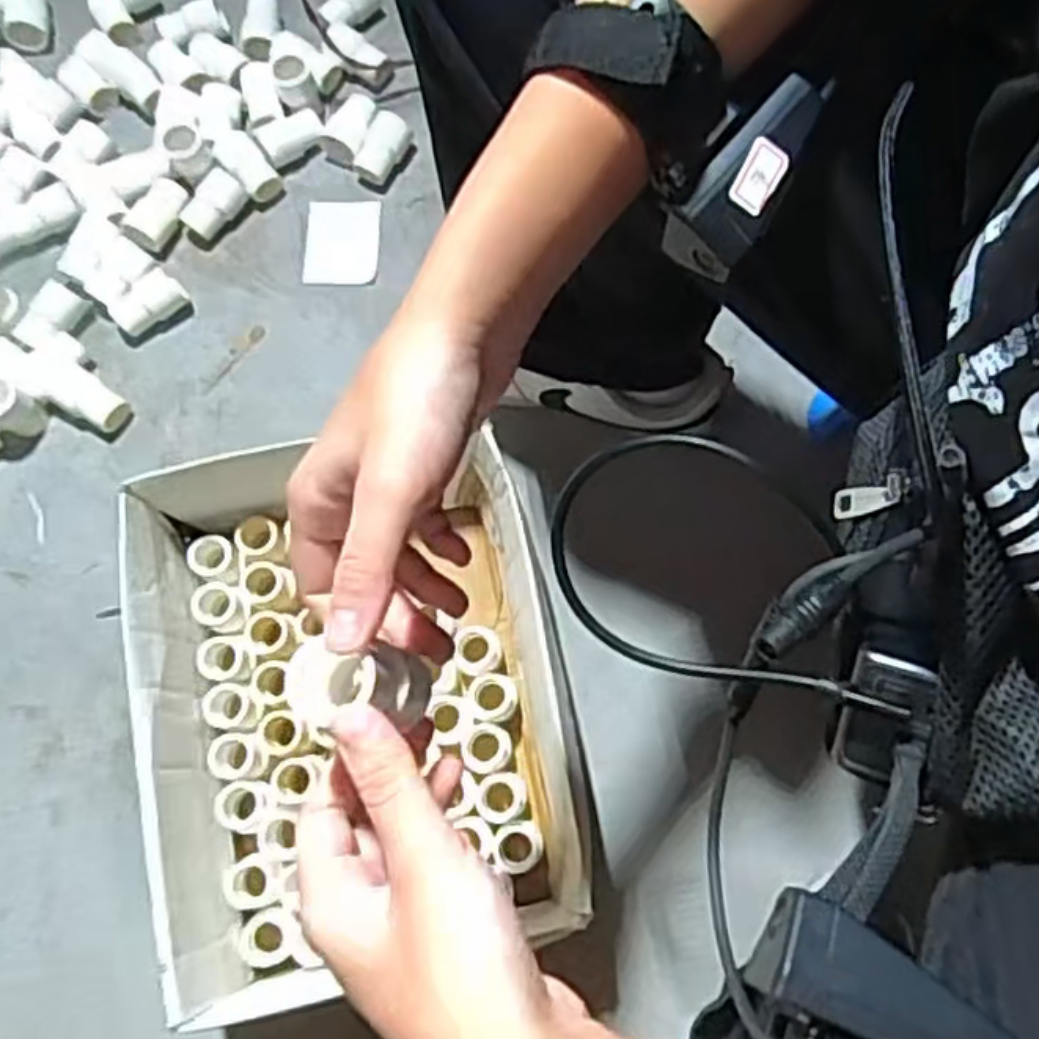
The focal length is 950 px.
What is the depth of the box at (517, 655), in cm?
58.7
